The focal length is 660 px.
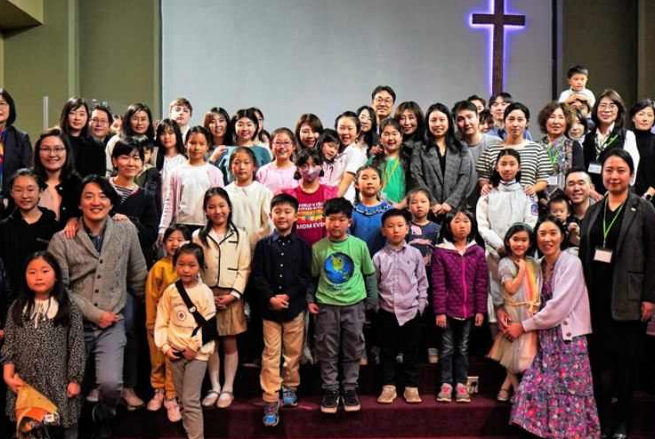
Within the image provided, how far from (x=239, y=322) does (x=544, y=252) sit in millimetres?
1756

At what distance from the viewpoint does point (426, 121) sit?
466 cm

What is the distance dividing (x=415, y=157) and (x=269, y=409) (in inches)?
78.2

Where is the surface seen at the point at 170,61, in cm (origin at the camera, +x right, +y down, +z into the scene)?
(-205, -205, 880)

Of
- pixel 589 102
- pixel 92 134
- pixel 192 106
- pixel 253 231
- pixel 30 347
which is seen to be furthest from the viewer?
pixel 192 106

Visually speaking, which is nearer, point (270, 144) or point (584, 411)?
point (584, 411)

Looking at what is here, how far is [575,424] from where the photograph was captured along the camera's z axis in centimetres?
337

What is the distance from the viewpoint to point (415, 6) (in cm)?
898

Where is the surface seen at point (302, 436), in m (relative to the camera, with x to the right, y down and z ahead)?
(-0.14, 1.24, 3.70)

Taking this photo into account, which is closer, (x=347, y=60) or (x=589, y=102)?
(x=589, y=102)

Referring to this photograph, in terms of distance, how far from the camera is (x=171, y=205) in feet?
14.4

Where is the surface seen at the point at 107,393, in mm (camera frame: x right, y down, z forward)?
(-1151, 908, 3433)

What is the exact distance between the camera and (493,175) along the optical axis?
14.2 feet

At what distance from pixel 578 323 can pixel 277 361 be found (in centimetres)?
165

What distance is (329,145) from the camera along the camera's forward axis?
4.65 meters

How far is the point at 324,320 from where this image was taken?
3.78 meters

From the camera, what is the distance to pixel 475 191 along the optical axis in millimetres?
4577

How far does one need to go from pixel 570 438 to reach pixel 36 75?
25.7 feet

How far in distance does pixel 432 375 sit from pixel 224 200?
65.2 inches

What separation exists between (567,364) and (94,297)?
2518 mm

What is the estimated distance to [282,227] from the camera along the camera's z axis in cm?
382

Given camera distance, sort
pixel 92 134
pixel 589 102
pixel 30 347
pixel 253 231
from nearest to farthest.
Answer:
1. pixel 30 347
2. pixel 253 231
3. pixel 92 134
4. pixel 589 102

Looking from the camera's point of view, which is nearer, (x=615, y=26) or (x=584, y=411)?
(x=584, y=411)
